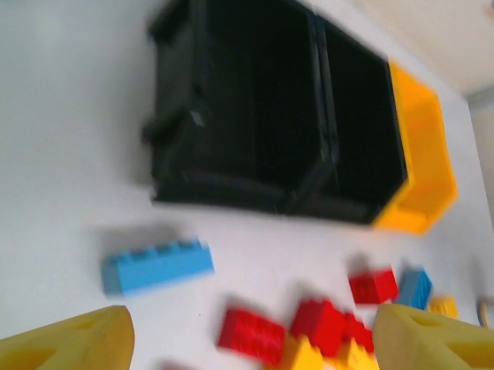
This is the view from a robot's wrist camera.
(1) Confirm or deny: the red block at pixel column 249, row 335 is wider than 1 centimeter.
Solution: yes
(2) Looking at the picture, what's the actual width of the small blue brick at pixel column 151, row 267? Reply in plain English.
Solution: Edge to edge, the small blue brick at pixel column 151, row 267 spans 2.4 centimeters.
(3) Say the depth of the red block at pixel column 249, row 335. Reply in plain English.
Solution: The red block at pixel column 249, row 335 sits 25.4 centimeters from the camera.
